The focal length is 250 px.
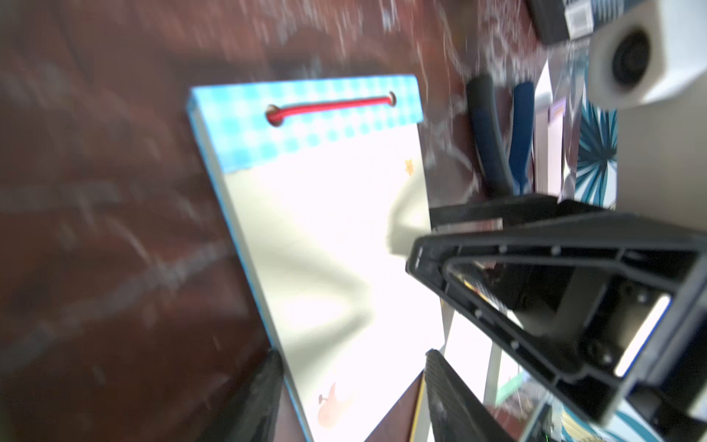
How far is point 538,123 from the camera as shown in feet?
1.001

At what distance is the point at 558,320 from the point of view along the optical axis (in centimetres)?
9.6

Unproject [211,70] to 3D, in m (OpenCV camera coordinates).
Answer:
(-0.044, -0.044, 0.077)

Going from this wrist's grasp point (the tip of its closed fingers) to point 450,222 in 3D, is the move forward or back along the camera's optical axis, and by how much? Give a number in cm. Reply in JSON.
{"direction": "forward", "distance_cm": 4.6}

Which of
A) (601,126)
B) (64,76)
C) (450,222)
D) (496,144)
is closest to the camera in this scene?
(64,76)

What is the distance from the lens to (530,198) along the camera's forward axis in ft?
0.443

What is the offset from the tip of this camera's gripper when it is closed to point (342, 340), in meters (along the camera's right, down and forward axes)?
(-0.004, -0.004, 0.006)

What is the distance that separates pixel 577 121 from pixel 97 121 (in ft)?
2.473

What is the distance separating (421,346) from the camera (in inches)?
5.50

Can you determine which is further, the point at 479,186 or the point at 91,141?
the point at 479,186

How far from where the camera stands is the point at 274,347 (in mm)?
94

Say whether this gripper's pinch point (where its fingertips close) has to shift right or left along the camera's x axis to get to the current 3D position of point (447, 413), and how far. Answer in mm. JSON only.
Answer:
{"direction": "right", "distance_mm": 29}

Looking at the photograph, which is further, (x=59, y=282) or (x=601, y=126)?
(x=601, y=126)

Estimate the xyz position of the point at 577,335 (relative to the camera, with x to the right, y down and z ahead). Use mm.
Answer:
(80, 38, 88)

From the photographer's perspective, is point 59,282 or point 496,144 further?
point 496,144

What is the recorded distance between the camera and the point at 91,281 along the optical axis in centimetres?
6.3

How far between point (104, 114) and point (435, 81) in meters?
0.163

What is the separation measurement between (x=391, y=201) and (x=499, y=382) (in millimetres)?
238

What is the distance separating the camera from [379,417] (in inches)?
4.83

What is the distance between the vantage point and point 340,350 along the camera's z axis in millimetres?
101

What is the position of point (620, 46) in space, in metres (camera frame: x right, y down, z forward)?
(0.111, -0.068, 0.102)

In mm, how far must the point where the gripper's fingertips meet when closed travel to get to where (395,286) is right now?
38

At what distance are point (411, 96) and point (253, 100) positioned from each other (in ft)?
0.243

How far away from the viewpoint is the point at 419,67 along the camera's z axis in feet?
0.487

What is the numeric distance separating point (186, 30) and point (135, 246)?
0.060 metres

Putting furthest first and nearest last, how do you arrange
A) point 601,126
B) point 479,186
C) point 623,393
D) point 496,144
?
1. point 601,126
2. point 479,186
3. point 496,144
4. point 623,393

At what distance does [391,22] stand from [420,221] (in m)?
0.099
